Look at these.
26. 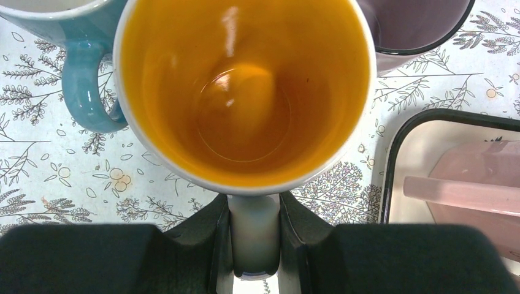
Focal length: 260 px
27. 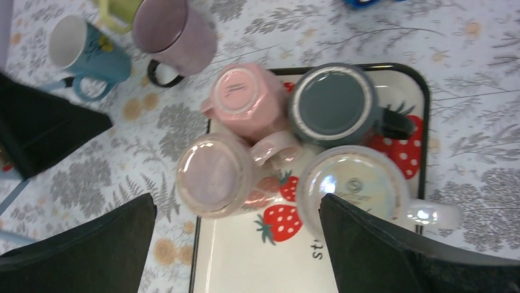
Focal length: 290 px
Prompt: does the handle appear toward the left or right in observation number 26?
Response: left

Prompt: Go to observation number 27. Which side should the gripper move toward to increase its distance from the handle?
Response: right

